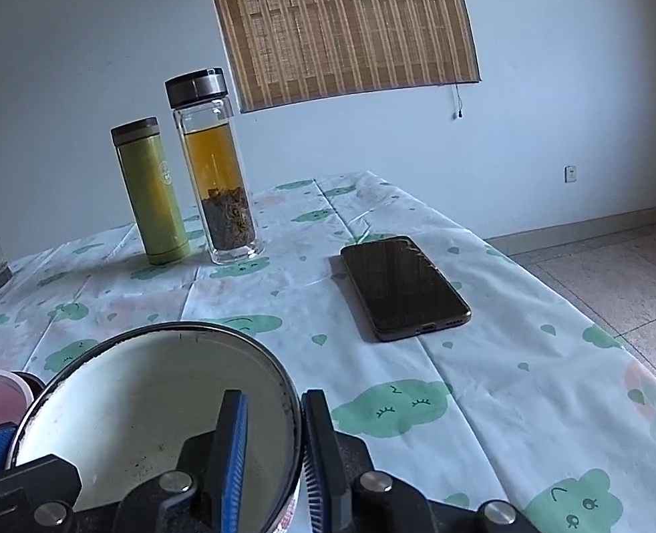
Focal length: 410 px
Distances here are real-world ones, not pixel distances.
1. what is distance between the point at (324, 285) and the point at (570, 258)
Somewhere around 2115 mm.
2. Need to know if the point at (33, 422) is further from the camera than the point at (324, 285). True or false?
False.
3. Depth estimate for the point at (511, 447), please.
It's about 180 mm away.
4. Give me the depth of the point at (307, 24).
Maybe 1603 mm.
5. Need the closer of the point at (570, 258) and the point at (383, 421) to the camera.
The point at (383, 421), it seems.
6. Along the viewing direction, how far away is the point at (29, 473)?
About 80 mm.
